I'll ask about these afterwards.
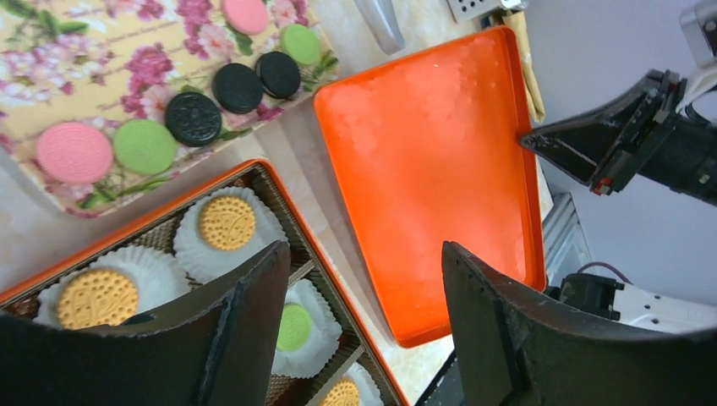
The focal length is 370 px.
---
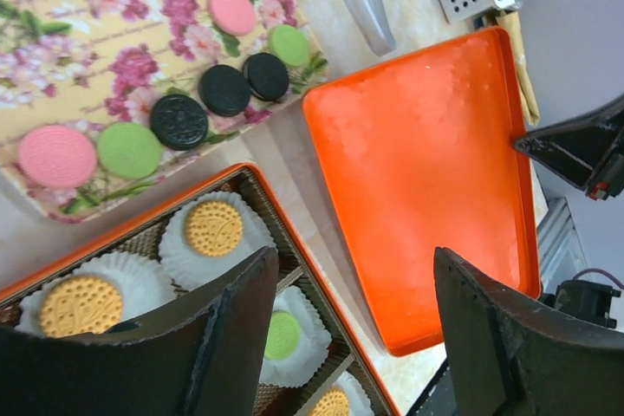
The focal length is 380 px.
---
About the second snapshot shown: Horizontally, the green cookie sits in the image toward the left.
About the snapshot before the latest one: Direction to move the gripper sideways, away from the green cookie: right.
